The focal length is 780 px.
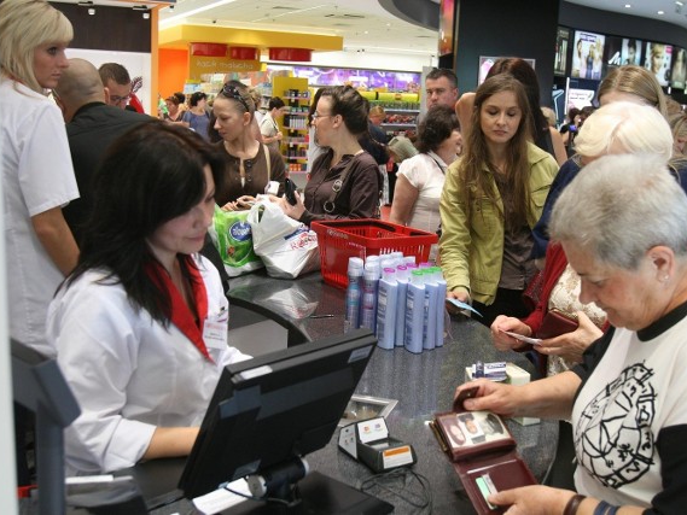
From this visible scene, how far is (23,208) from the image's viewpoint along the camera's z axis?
2834 millimetres

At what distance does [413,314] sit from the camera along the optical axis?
2746 millimetres

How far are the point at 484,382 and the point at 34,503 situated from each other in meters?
1.20

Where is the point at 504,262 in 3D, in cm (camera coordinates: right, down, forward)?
(70, 2, 338)

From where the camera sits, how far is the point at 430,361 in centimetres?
270

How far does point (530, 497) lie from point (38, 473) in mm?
1028

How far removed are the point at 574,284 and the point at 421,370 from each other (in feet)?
1.88

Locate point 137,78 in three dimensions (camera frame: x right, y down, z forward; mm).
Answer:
(-3137, -2715, 11894)

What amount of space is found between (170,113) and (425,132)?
1181 centimetres

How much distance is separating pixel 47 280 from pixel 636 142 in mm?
2105

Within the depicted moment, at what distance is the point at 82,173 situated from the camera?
328cm

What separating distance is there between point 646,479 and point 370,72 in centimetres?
2559

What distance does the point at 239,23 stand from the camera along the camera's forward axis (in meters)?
22.2

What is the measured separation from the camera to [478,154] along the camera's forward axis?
3.34m

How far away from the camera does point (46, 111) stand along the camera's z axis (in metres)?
2.74

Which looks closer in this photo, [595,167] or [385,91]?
[595,167]

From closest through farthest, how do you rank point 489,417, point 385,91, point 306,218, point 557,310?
point 489,417
point 557,310
point 306,218
point 385,91

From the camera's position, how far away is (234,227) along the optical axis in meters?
3.88

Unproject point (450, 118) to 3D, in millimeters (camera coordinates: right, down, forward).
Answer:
(622, -804, 4514)

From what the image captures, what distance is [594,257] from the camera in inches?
58.0

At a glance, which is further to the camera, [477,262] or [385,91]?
[385,91]

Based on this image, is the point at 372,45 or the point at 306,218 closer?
the point at 306,218

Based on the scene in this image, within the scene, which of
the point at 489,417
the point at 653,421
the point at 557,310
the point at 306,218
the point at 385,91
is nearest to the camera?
the point at 653,421
